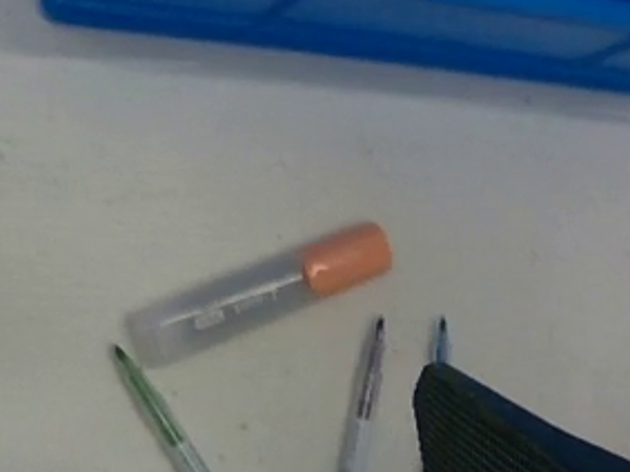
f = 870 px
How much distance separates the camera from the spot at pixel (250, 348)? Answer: 35.6 cm
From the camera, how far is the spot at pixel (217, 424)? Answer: 34.5 cm
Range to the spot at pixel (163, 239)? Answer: 34.3 cm
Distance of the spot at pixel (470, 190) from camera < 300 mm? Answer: No
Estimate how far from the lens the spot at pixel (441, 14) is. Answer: 35.0 cm
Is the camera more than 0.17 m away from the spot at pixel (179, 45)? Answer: Yes
